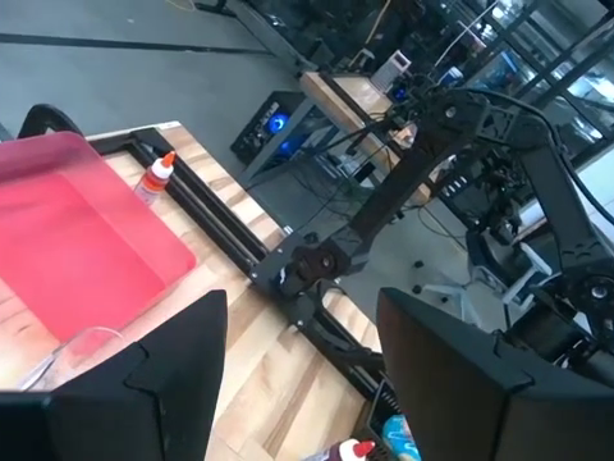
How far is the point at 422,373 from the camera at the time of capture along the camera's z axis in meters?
0.084

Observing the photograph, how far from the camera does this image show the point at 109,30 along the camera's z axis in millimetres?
2813

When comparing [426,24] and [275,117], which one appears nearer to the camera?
[275,117]

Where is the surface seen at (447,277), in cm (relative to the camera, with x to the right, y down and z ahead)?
(116.0, 39.1, 356.8)

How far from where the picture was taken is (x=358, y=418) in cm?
65.5

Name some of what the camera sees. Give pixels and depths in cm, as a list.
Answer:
- red bin (63, 231): 50.8 cm

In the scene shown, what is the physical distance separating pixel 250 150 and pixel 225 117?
570 mm

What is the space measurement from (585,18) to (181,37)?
3257 millimetres

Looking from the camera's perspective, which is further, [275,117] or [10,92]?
[275,117]

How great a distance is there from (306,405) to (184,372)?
0.586 metres

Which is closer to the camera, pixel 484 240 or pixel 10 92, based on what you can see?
pixel 10 92

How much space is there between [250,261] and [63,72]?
2.139 m

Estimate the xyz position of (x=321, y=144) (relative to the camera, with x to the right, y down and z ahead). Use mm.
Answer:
(100, -623, 3027)

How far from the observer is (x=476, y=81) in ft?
9.602

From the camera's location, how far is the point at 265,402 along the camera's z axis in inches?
21.90

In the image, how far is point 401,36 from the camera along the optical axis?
4.178 meters

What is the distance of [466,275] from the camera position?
383.9 centimetres

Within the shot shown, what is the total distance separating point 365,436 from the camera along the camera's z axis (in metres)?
0.600
